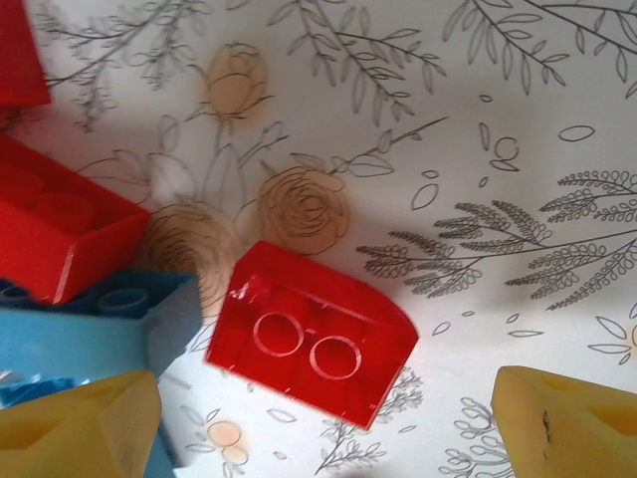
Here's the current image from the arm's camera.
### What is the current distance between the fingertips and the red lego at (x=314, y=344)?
1.2 cm.

